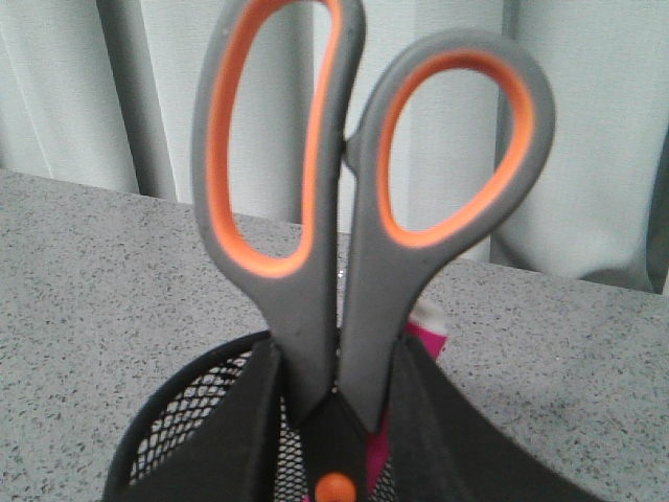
Question: How far from the camera would you say the spot at pixel (389, 369) is?
Answer: about 10.4 cm

Question: Camera-to-pen @ (424, 335) range?
Answer: about 12.0 cm

Question: Which one's nearer, the scissors @ (374, 267) or the bin @ (177, 418)?
Answer: the scissors

